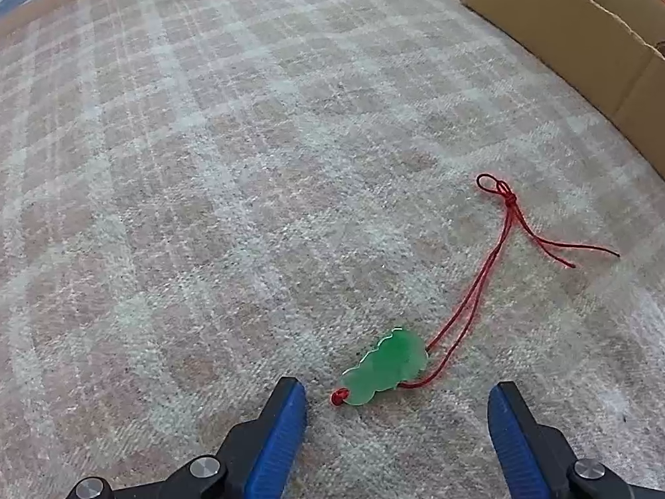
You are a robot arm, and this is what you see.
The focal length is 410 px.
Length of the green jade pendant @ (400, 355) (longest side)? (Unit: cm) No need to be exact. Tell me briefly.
It comes to about 3cm.
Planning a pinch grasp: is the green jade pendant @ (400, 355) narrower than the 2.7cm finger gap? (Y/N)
Y
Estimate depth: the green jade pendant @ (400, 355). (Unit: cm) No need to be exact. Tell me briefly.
It's roughly 13cm from the lens.
